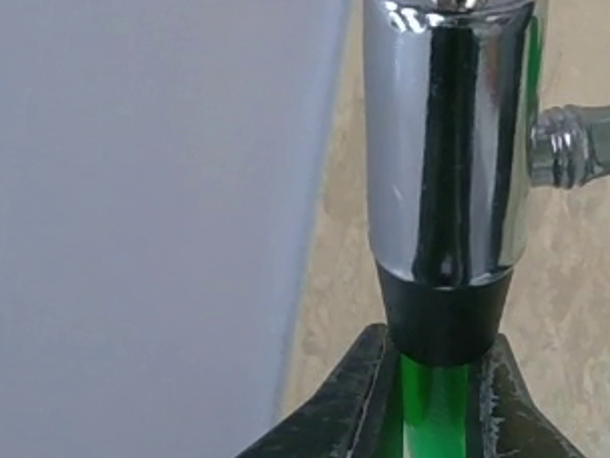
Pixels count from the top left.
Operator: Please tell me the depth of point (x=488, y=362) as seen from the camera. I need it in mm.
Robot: 117 mm
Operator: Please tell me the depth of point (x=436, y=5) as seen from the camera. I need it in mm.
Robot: 91 mm
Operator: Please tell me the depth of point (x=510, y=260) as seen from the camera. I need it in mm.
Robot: 113 mm
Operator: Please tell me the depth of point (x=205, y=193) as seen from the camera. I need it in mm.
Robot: 751 mm
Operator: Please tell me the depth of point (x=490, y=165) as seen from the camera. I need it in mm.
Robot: 101 mm
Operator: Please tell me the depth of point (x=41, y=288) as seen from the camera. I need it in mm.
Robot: 706 mm
